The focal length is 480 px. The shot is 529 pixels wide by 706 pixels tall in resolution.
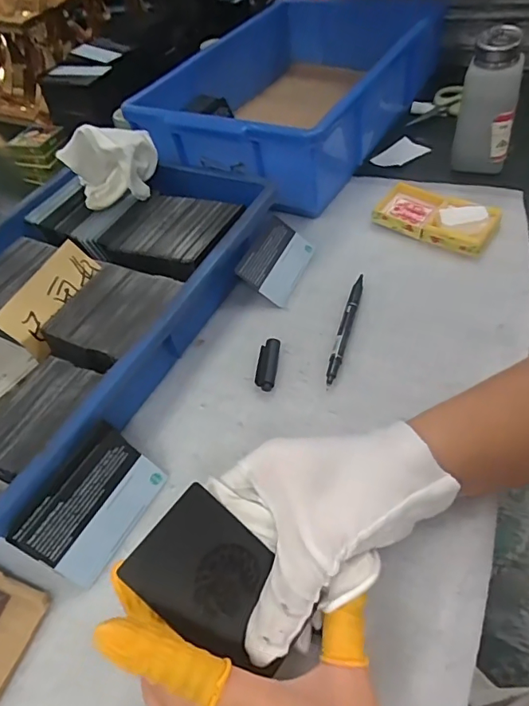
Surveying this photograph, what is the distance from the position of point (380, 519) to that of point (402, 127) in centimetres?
51.4

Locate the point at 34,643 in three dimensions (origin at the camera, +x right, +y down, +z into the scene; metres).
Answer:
(-0.137, 0.173, 0.287)

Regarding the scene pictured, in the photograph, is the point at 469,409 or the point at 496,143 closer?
the point at 469,409

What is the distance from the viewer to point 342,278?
44.0cm

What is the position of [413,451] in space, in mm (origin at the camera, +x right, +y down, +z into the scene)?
(73, 48, 234)

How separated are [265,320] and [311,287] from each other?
5.8 centimetres

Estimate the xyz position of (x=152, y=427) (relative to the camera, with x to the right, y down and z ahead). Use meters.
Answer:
(-0.085, 0.057, 0.367)

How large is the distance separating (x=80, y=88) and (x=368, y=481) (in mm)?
565

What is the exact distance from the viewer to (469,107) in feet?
1.552

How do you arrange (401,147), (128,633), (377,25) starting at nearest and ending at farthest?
(128,633) → (401,147) → (377,25)

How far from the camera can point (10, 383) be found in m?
0.413

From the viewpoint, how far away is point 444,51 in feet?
2.110

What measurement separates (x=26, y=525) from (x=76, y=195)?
32.8 centimetres

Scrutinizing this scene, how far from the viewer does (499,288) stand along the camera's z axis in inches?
16.09

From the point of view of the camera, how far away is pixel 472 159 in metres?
0.508

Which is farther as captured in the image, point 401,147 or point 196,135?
point 401,147

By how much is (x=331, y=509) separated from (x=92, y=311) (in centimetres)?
25.4

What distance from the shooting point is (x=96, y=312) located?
0.380m

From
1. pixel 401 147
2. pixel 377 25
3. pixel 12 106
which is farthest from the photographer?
pixel 12 106

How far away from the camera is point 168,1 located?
2.284 feet

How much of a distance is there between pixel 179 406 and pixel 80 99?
0.430 metres

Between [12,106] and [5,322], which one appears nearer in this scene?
[5,322]

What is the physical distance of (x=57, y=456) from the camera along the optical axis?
0.985 feet
